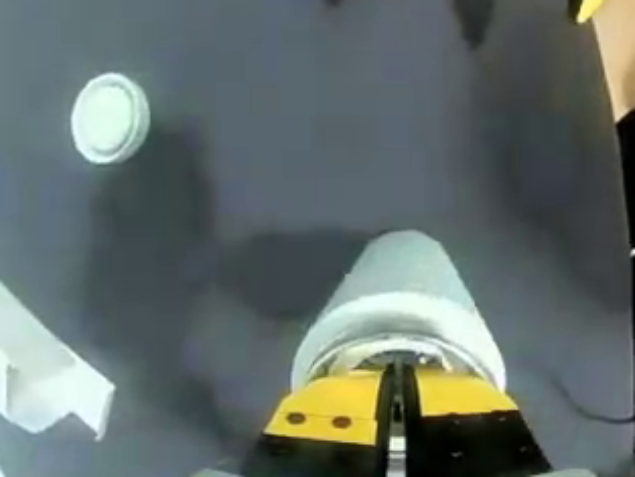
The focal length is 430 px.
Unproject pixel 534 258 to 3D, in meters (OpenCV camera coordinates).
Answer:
(0.134, 0.016, 0.245)

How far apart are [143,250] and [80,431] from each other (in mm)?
209

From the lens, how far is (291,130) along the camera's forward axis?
0.263 m

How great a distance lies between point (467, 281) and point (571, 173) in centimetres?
9.5

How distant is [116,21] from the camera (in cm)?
27.9

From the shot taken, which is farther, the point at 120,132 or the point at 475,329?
the point at 120,132

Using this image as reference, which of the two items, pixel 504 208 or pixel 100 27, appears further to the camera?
pixel 100 27

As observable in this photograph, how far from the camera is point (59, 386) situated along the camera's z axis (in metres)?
0.322

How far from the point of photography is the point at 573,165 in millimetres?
232

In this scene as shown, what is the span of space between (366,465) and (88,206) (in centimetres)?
30.0

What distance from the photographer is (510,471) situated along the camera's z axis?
61 mm

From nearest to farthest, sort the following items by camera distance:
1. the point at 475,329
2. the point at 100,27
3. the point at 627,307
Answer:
the point at 475,329
the point at 627,307
the point at 100,27

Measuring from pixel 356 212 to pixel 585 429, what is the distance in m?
0.234

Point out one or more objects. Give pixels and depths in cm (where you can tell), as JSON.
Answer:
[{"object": "small white round lid", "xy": [108, 118], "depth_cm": 26.9}, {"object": "white box", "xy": [23, 350]}]

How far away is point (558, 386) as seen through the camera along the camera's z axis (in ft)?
0.825

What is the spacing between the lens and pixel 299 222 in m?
0.269

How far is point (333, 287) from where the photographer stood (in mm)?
270

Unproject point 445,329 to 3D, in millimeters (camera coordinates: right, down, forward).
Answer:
(34, 26, 112)
